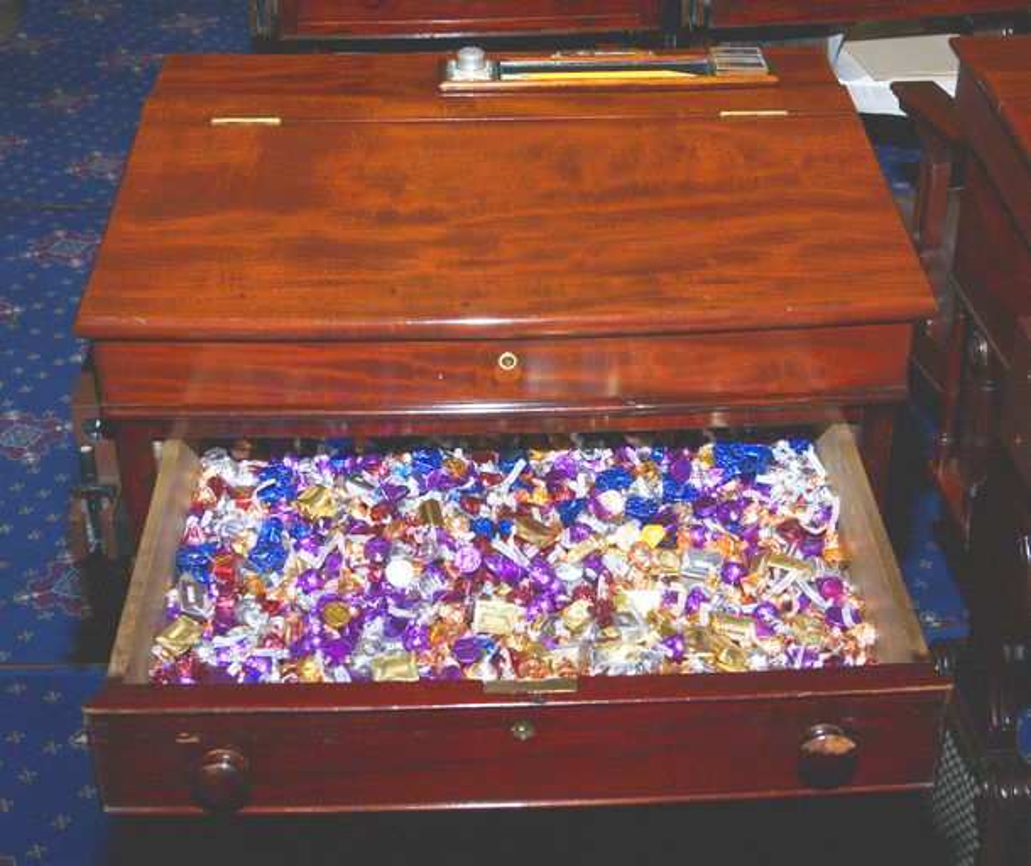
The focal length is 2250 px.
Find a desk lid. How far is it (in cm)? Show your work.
Position in the image: (489, 205)
Edge pixels: (117, 205), (894, 212)
Size in the image = sqrt((894 - 117)^2 + (212 - 205)^2) = 777 px
Real size: about 68.0 cm
Distance from the camera = focal length * real size / size in the image = 2250 * 68.0 / 777 = 196.9 cm
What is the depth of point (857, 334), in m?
1.896
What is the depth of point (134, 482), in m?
2.000
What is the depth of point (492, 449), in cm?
221.3
